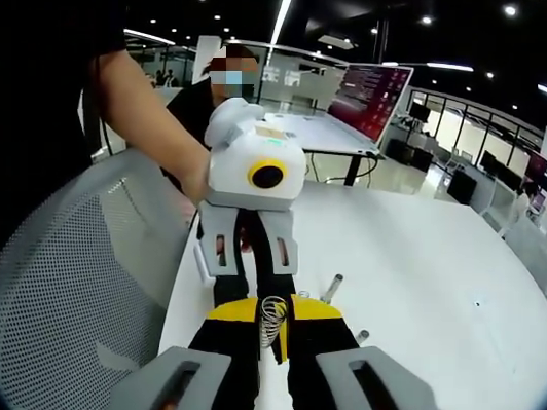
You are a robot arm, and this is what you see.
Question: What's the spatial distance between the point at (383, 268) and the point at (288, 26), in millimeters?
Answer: 5744 mm.

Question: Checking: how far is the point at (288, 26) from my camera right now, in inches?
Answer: 157 in.

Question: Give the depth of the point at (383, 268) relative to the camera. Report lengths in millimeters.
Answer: 362 mm.

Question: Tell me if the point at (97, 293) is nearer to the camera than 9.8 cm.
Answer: No.

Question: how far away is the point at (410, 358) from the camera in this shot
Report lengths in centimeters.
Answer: 20 cm.

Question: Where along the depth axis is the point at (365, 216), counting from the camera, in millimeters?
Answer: 520 mm.

